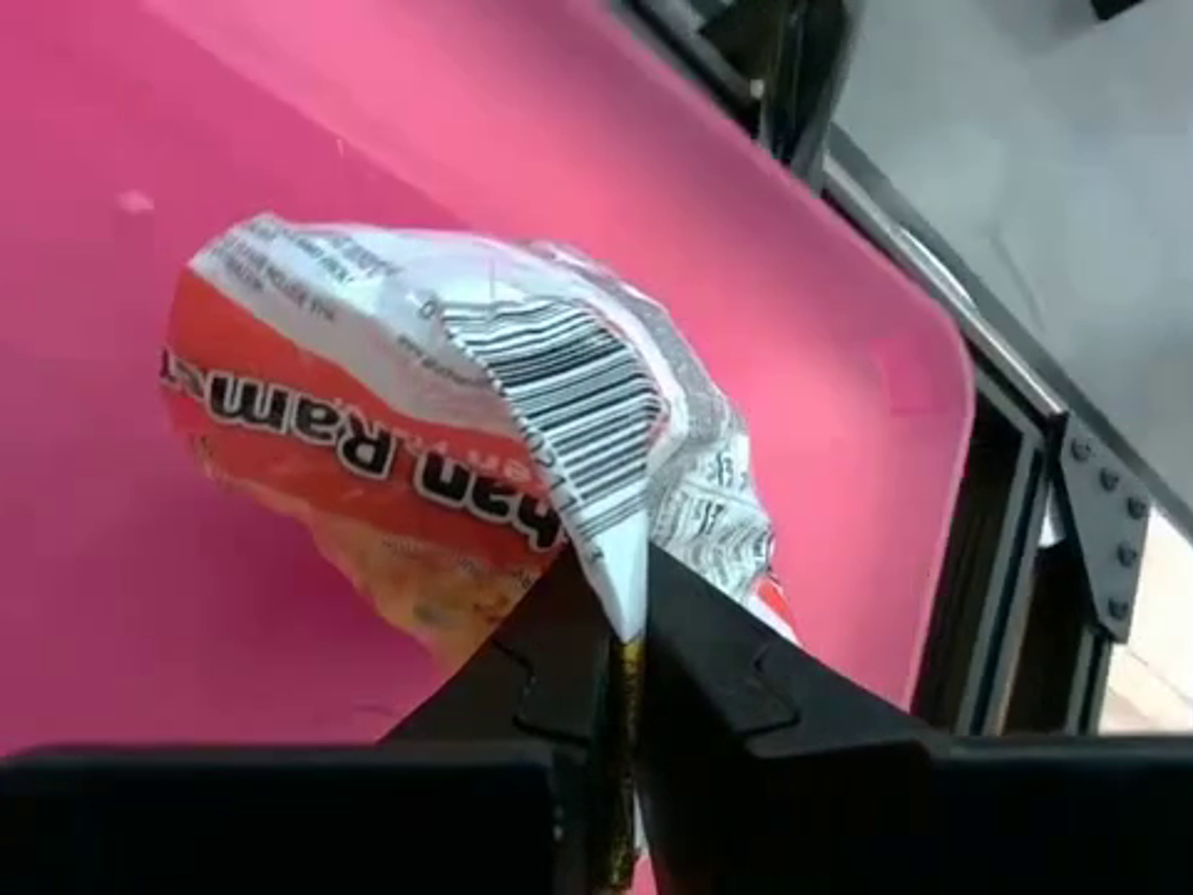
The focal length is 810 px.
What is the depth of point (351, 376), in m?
0.095
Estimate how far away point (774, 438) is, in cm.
21.8
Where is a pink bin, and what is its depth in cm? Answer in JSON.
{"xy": [23, 592], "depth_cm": 14.5}
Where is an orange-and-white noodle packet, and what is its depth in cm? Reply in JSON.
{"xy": [433, 386], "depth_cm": 9.1}
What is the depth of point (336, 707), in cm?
16.9
